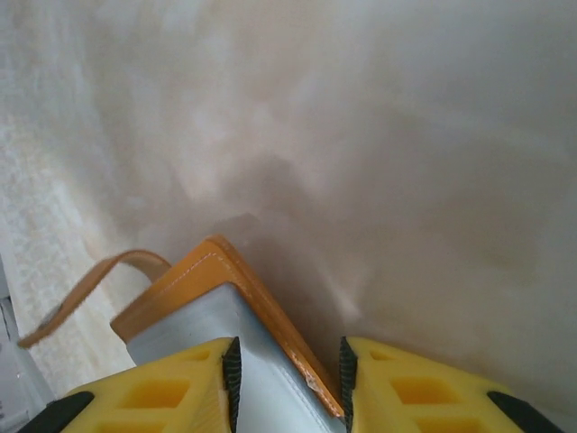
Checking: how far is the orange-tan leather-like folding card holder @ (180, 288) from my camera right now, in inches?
It's roughly 4.7 inches from the lens.

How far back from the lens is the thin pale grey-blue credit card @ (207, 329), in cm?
About 11.6 centimetres.

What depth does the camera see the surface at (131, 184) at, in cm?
Looks like 16.0 centimetres.

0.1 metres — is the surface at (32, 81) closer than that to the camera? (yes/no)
No

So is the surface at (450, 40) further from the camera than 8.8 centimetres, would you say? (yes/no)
No

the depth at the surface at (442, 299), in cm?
Somewhere near 7.7 centimetres.

